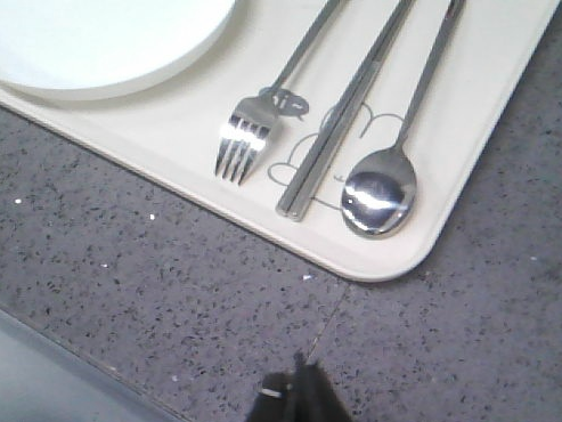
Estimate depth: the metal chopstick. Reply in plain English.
Measured from the camera, the metal chopstick is 0.292 meters away.
